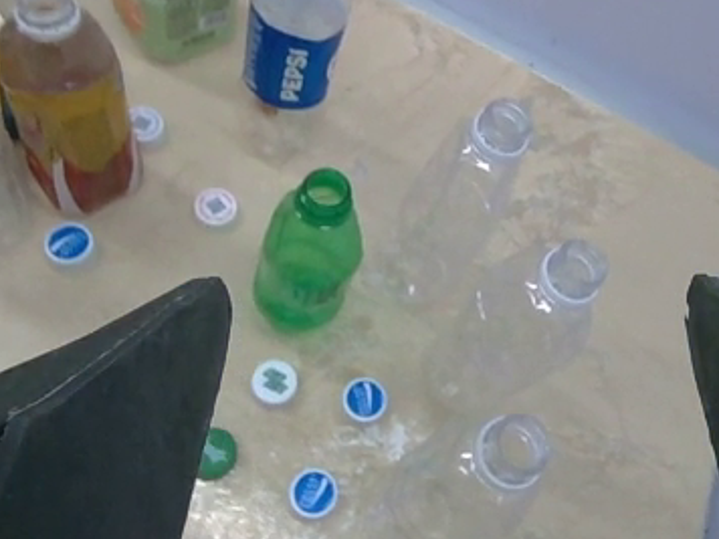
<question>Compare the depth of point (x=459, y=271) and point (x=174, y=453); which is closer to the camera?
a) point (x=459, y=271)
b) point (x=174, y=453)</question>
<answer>b</answer>
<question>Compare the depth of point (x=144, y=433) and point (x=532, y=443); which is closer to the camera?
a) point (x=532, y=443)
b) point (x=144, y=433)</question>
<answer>b</answer>
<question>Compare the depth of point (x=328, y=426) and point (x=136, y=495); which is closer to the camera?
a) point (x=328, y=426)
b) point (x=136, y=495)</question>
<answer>b</answer>
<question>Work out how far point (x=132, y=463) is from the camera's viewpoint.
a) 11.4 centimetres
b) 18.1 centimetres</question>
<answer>a</answer>
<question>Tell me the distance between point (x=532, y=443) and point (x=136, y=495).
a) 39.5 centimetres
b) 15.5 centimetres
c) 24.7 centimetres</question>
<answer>c</answer>
